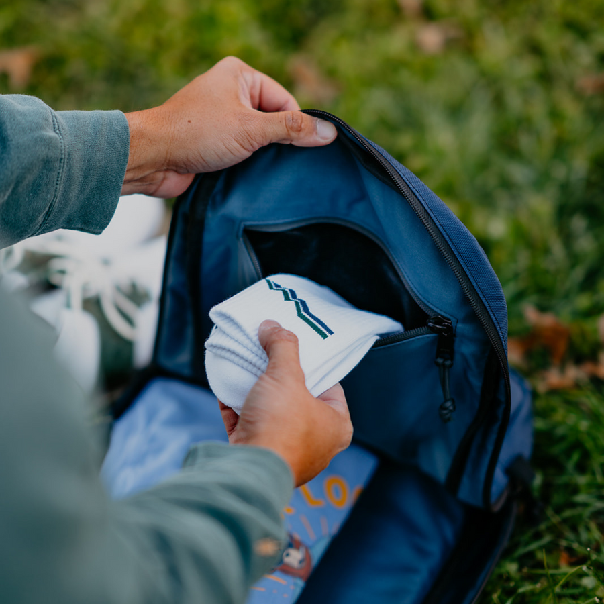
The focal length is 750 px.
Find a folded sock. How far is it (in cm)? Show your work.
Position in the image: (296, 315)
Endpoints: (207, 348), (398, 323)
Span in pixels = √((398 - 207)² + (348 - 323)²) = 193 px
True span ≈ 14.7 cm
Depth = focal length · true span / span in pixels = 750 · 14.7 / 193 = 57.1 cm
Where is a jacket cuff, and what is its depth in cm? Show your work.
Position in the image: (89, 170)
Endpoints: (77, 229), (101, 112)
Span in pixels = √((101 - 77)² + (229 - 112)²) = 119 px
True span ≈ 9.6 cm
Depth = focal length · true span / span in pixels = 750 · 9.6 / 119 = 60.5 cm
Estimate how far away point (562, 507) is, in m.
0.736
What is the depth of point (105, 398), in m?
0.852
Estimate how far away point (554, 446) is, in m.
0.779
